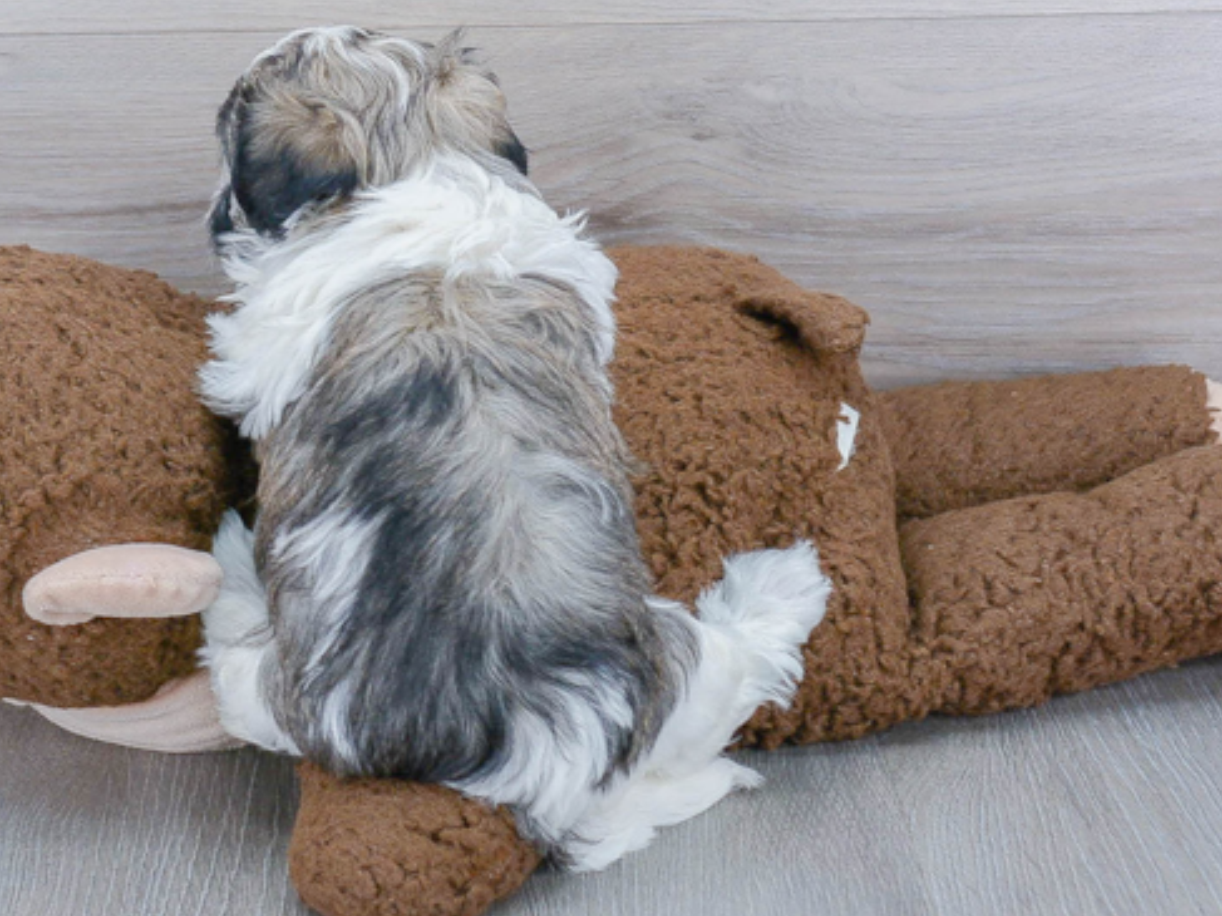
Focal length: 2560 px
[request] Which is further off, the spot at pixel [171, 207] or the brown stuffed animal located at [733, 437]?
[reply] The spot at pixel [171, 207].
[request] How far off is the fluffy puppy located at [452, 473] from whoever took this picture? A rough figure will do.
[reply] ~0.81 metres.
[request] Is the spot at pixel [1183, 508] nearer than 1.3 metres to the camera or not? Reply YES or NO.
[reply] YES.
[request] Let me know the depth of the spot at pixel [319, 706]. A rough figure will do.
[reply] ~0.82 metres.
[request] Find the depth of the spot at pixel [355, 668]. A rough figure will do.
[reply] ~0.81 metres.
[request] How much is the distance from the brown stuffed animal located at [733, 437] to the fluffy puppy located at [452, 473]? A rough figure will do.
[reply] ~0.12 metres.
